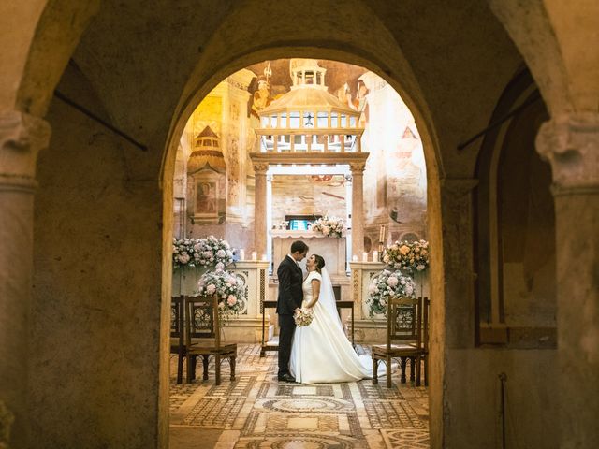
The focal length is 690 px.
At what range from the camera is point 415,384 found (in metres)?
9.02

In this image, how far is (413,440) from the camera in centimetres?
619

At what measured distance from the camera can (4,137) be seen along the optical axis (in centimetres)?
312

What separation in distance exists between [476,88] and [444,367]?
7.13 ft

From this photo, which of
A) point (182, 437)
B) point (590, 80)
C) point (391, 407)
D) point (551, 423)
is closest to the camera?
point (590, 80)

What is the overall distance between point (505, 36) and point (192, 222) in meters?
14.3

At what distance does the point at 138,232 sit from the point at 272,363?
5856 millimetres

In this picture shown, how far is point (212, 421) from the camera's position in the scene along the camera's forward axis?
6.92 m

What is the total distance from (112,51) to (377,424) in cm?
424

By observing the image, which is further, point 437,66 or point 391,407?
point 391,407

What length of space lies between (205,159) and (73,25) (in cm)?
1518

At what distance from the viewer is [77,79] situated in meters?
5.45

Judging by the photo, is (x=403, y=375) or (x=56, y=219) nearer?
(x=56, y=219)

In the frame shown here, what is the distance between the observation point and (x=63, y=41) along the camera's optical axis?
342 centimetres

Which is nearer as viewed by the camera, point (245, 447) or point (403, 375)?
point (245, 447)

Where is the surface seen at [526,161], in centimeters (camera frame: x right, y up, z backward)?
(184, 51, -557)

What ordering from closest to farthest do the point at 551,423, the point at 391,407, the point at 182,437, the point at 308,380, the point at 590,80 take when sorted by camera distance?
the point at 590,80 < the point at 551,423 < the point at 182,437 < the point at 391,407 < the point at 308,380

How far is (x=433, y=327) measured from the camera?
5.70 m

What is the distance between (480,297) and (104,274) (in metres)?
3.00

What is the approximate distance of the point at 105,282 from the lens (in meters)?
5.43

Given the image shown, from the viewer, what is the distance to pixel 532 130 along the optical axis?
5.54 m

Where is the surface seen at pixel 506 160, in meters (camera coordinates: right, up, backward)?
(1.68, 0.52, -5.57)

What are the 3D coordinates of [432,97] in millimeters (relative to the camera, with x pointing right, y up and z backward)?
(1047, 996, -5406)
